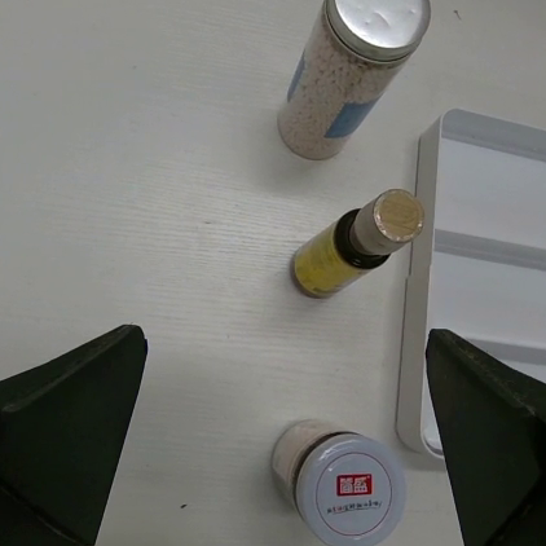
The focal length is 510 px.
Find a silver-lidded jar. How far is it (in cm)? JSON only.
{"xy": [375, 14], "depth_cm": 26.8}
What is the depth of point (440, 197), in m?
0.43
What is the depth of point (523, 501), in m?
0.09
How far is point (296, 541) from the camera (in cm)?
35.9
